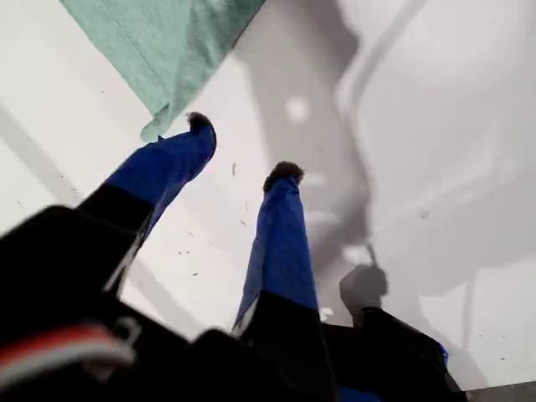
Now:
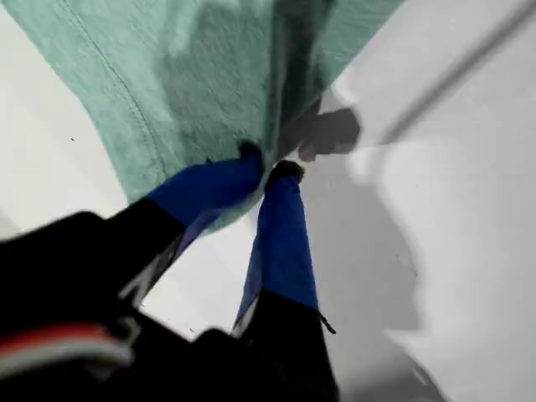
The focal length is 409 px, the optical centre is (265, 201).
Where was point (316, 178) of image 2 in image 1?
[274, 77]
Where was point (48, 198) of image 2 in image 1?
[85, 131]
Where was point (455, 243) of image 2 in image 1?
[367, 110]
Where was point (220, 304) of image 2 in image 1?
[216, 204]
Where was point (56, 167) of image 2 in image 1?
[92, 101]
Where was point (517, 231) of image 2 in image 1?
[402, 92]
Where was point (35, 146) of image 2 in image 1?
[77, 85]
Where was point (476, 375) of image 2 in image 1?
[401, 224]
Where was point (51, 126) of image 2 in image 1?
[90, 67]
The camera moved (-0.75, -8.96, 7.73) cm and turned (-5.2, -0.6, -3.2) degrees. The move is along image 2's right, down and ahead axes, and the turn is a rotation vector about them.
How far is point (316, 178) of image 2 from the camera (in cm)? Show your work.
In image 1: (274, 77)
Lens distortion: small
Corrected for the turn = (274, 77) rotated by (5.2, 0.6, 3.2) degrees = (287, 36)
Parallax in y = 36 - 178 = -142 px
Pixels from centre = 36 - 201 = -165 px
Depth = (focal length · move down - pixels from centre · move ahead) / parallax = (409 · (-8.96) - (-165) · 7.73) / (-142) = (-3664.64 - (-1275.45)) / (-142) = -2389.19 / (-142) = 16.8 cm
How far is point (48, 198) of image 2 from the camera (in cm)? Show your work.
In image 1: (85, 131)
Lens distortion: small
Corrected for the turn = (85, 131) rotated by (5.2, 0.6, 3.2) degrees = (92, 82)
Parallax in y = 82 - 198 = -116 px
Pixels from centre = 82 - 201 = -119 px
Depth = (focal length · move down - pixels from centre · move ahead) / parallax = (409 · (-8.96) - (-119) · 7.73) / (-116) = (-3664.64 - (-919.87)) / (-116) = -2744.77 / (-116) = 23.7 cm
